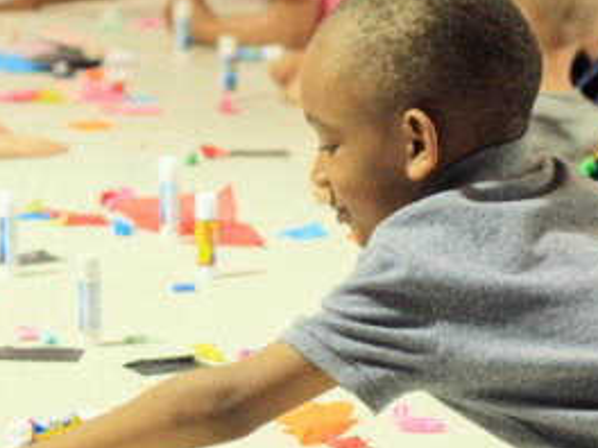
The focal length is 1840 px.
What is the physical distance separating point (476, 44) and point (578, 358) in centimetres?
29

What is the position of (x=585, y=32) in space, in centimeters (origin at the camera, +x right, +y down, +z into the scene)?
(44, -29, 291)

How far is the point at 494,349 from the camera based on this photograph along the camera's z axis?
161 centimetres

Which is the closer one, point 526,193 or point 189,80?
point 526,193

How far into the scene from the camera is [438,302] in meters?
1.61

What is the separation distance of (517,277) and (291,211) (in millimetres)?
1151

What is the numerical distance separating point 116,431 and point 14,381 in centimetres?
33

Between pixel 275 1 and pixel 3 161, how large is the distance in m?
1.20

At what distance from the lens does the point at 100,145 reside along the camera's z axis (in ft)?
10.3

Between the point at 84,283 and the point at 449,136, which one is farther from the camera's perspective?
the point at 84,283

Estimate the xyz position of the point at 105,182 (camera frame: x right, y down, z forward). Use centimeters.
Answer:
(-30, -7, 290)

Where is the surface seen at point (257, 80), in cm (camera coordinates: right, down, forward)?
(-9, -29, 376)

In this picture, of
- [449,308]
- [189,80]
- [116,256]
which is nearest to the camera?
[449,308]

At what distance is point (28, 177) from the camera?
2939mm

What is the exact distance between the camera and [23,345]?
6.91ft

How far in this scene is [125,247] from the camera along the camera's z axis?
2.53 meters

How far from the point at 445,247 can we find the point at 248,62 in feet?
7.83

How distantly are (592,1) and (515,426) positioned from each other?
1.32 metres

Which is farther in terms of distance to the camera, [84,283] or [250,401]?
[84,283]

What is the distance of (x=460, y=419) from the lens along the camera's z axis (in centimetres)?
190

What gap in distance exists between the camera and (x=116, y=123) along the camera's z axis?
10.9 ft

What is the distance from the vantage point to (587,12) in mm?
2874

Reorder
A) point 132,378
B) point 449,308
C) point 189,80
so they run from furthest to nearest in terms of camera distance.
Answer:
1. point 189,80
2. point 132,378
3. point 449,308
